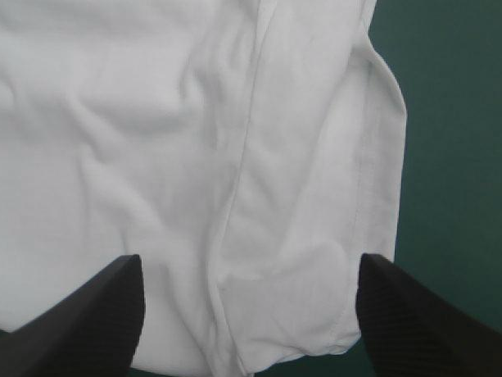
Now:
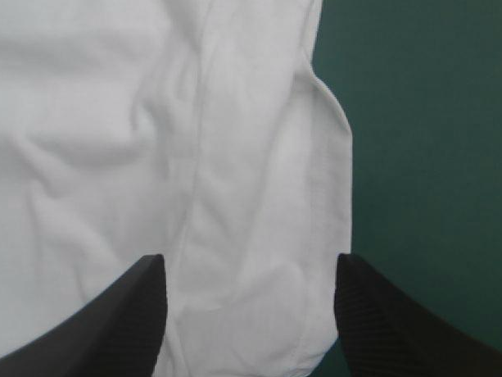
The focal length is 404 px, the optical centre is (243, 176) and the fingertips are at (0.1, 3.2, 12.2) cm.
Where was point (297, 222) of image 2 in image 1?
[342, 201]
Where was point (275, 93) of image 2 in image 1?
[331, 65]
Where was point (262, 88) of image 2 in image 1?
[318, 60]
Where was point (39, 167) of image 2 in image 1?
[89, 131]
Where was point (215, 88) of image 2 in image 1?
[271, 57]
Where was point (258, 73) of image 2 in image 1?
[315, 44]
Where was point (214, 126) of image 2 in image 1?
[266, 97]
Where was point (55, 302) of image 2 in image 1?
[100, 261]
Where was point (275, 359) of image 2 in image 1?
[315, 333]
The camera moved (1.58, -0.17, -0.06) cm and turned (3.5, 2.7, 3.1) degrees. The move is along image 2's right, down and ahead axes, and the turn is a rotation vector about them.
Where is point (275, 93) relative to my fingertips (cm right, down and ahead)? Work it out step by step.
In image 1: (331, 65)
Lens distortion: small
Corrected for the turn = (331, 65) rotated by (-3.5, -2.7, -3.1) degrees = (305, 88)
Disparity in x = 305 - 275 = 30 px
Pixels from centre = 305 - 243 = 62 px
Depth = (focal length · move right - pixels from centre · move ahead) / disparity = (404 · 1.58 - 62 · (-0.06)) / 30 = (638.32 - (-3.72)) / 30 = 642.04 / 30 = 21.4 cm
Right of the camera = (x - centre x) · depth / focal length = (275 - 243) · 21.4 / 404 = 1.7 cm
Down from the camera = (y - centre y) · depth / focal length = (93 - 176) · 21.4 / 404 = -4.4 cm
Offset = (right, down, depth) - fingertips = (1.7, -4.4, 21.4) - (0.1, 3.2, 12.2) = (1.6, -7.6, 9.2) cm
Would the fingertips close on that exact spot? no
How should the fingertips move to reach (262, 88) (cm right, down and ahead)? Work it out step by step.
In image 1: (318, 60)
Lens distortion: small
Corrected for the turn = (318, 60) rotated by (-3.5, -2.7, -3.1) degrees = (292, 84)
Disparity in x = 292 - 262 = 30 px
Pixels from centre = 292 - 243 = 49 px
Depth = (focal length · move right - pixels from centre · move ahead) / disparity = (404 · 1.58 - 49 · (-0.06)) / 30 = (638.32 - (-2.94)) / 30 = 641.26 / 30 = 21.4 cm
Right of the camera = (x - centre x) · depth / focal length = (262 - 243) · 21.4 / 404 = 1.0 cm
Down from the camera = (y - centre y) · depth / focal length = (88 - 176) · 21.4 / 404 = -4.7 cm
Offset = (right, down, depth) - fingertips = (1.0, -4.7, 21.4) - (0.1, 3.2, 12.2) = (0.9, -7.9, 9.2) cm
Would the fingertips close on that exact spot? no
